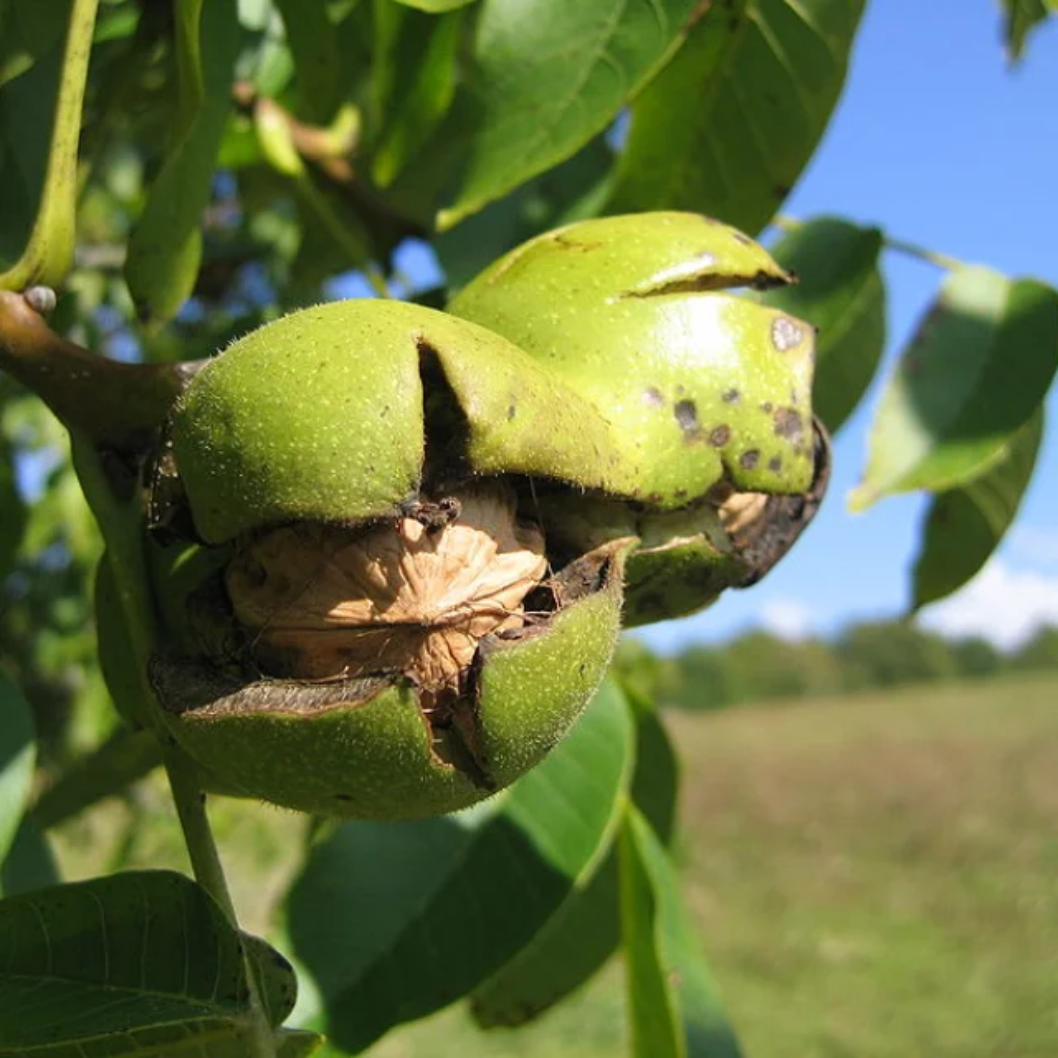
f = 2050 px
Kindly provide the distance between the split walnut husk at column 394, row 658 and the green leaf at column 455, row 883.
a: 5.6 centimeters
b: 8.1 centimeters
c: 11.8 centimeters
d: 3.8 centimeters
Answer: b: 8.1 centimeters
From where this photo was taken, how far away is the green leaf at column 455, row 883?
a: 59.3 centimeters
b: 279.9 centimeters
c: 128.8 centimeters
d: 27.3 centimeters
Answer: d: 27.3 centimeters
